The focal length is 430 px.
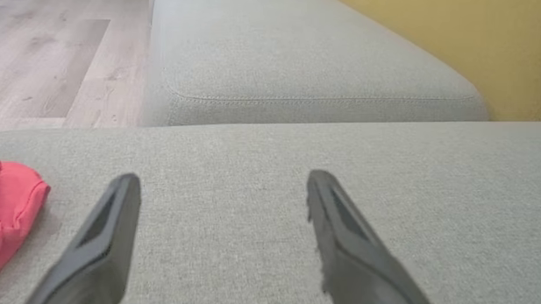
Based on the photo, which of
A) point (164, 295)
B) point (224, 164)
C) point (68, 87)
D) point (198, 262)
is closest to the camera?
point (164, 295)

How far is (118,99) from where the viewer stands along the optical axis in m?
1.38

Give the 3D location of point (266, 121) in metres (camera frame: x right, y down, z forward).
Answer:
(-0.006, -0.046, 0.640)

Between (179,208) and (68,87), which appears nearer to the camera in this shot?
(179,208)

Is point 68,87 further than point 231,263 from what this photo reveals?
Yes

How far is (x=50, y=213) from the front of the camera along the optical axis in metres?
0.31

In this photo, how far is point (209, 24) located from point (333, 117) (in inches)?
14.30

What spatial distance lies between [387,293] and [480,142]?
448mm

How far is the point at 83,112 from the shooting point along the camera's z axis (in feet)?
4.12

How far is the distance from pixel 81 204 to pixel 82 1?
2707 millimetres

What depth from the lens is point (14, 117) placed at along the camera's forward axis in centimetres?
119.3

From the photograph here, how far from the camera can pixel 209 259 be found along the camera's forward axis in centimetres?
27.9

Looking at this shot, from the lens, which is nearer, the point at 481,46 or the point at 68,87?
the point at 481,46

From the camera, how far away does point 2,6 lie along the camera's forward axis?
2.32m

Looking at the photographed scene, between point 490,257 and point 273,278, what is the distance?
15.2 cm

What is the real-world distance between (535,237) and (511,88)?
1.645 ft

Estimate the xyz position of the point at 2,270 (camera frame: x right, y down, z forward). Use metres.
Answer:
(-0.171, 0.076, 0.255)

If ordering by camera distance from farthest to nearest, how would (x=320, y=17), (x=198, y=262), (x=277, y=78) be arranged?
(x=320, y=17), (x=277, y=78), (x=198, y=262)

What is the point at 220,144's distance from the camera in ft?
1.40

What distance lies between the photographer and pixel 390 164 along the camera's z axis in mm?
409

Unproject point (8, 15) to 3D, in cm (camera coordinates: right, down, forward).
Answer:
(-142.1, -74.7, 216.0)

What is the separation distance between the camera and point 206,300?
9.88 inches

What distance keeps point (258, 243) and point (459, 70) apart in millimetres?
717
